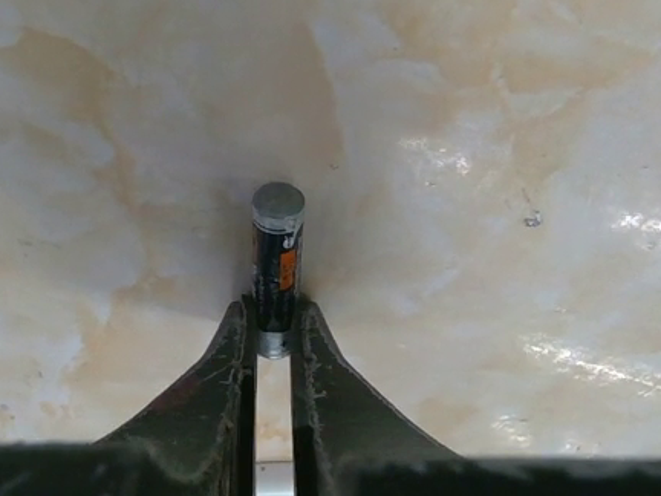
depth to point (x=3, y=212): 13.1cm
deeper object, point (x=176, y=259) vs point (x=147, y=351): point (x=147, y=351)
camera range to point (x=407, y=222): 13.1cm
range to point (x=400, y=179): 12.4cm
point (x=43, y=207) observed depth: 13.0cm
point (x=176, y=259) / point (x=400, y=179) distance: 5.0cm
